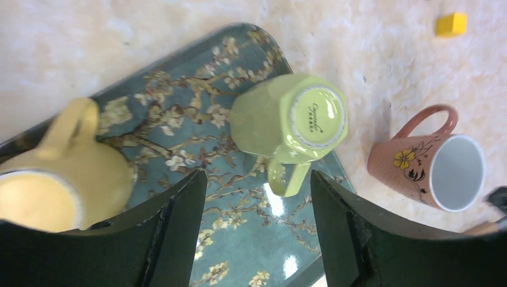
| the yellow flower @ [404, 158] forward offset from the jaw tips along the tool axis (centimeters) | 9.0 |
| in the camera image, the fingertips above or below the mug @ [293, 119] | below |
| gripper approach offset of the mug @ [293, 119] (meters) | 0.051 |
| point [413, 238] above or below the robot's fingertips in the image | below |
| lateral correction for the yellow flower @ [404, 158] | right |
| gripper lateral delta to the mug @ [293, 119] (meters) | right 0.025 |
